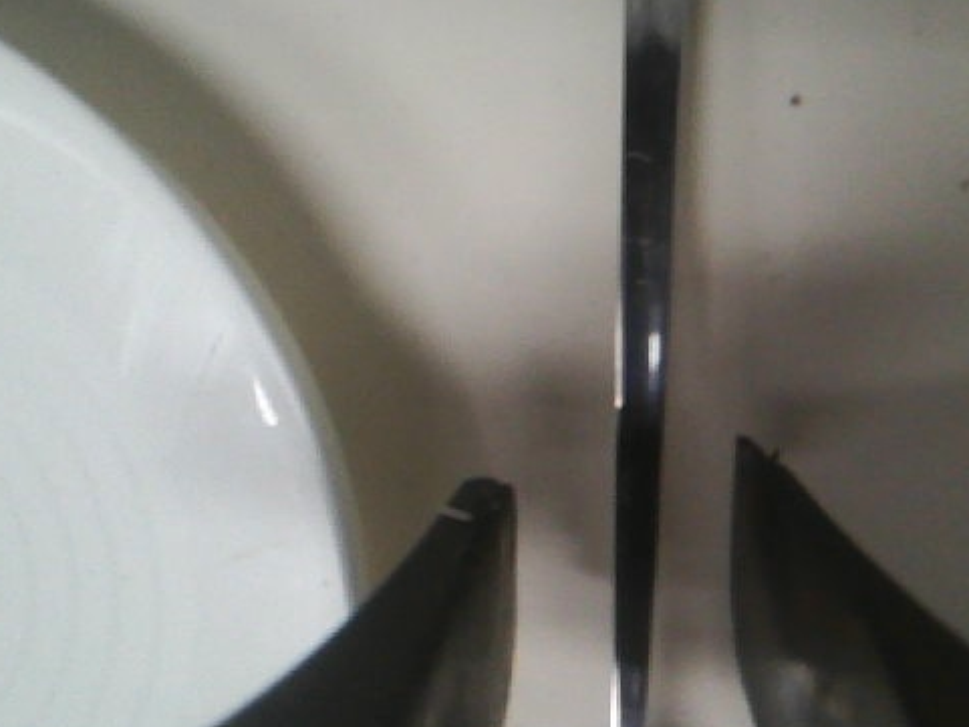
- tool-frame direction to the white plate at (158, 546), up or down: down
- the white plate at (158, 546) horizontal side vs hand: left
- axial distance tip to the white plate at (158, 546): 2.9 cm
